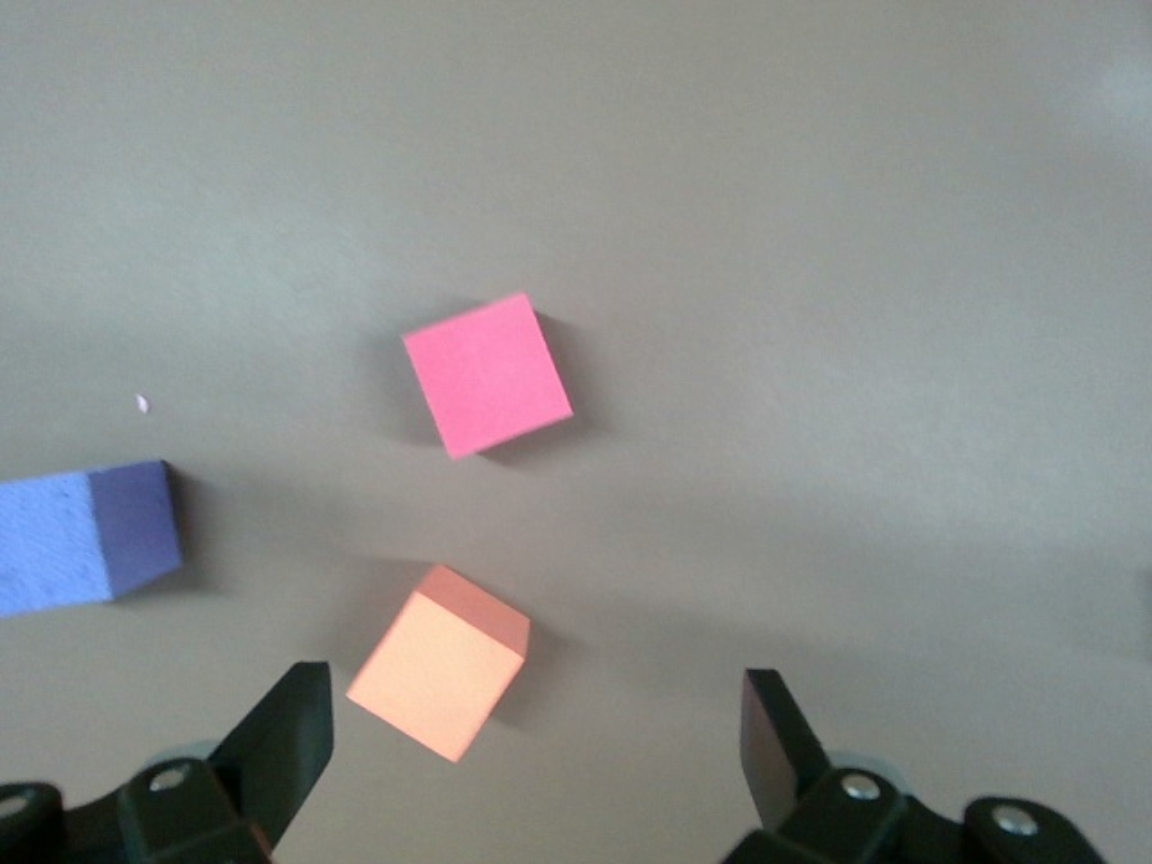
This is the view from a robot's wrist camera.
Prompt: Does the orange block fit in 1 in of space side to side? Yes or no?
Response: No.

Prompt: i need the depth for the orange block
Response: 12.6 in.

